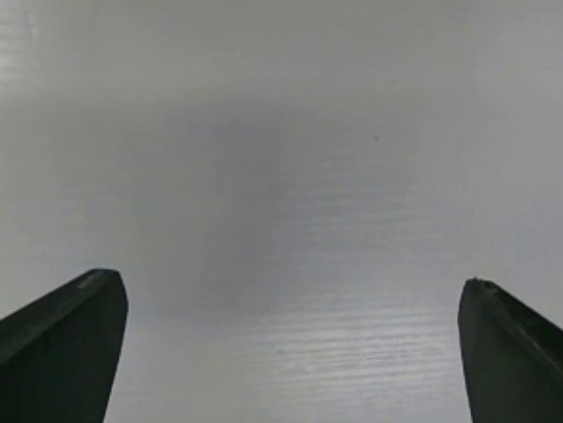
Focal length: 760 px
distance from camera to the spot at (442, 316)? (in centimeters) 34.6
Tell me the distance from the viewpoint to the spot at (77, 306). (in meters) 0.126
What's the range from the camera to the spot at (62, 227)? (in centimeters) 28.7
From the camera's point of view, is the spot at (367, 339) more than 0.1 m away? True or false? True.
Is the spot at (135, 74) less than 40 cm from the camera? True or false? True.
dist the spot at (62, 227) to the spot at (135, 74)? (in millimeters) 64
